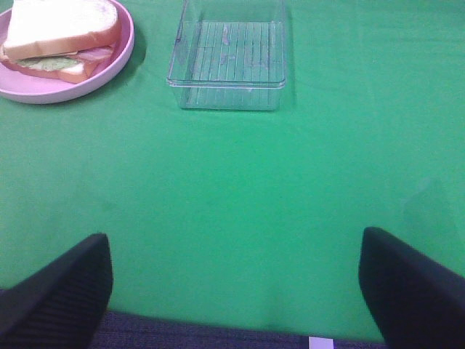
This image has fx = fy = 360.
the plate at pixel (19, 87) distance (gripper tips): 440 millimetres
